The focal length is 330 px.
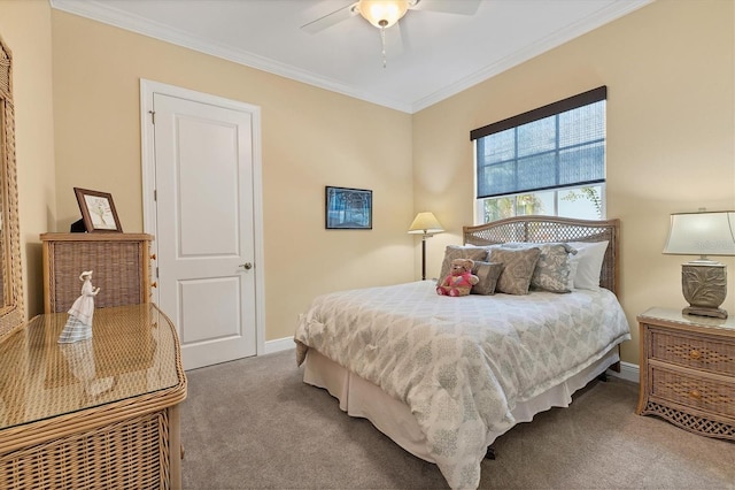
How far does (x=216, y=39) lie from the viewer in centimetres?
298

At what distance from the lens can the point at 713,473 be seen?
62.0 inches

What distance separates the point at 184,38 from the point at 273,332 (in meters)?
2.82

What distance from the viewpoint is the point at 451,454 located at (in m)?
1.34

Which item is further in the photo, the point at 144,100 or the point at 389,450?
the point at 144,100

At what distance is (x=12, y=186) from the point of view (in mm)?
1426

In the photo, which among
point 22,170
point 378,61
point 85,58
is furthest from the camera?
point 378,61

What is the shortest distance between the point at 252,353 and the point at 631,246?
343 cm

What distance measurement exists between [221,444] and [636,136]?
11.7 ft

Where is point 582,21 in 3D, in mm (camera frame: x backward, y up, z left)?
(-2775, 1851, -1785)

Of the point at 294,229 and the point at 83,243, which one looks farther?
the point at 294,229

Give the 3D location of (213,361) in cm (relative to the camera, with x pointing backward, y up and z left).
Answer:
(-308, -107, 142)

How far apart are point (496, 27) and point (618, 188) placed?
167 centimetres

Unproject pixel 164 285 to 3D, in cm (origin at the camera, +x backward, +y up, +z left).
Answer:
(-286, -35, 173)

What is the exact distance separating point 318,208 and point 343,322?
186cm

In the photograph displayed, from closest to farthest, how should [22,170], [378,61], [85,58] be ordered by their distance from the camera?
1. [22,170]
2. [85,58]
3. [378,61]

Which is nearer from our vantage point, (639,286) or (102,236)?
(102,236)

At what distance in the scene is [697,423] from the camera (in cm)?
190

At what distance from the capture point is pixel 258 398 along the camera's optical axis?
7.88 feet

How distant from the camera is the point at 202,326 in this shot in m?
3.05

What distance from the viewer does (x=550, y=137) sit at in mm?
3162

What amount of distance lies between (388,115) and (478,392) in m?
3.71

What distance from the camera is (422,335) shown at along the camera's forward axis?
165cm
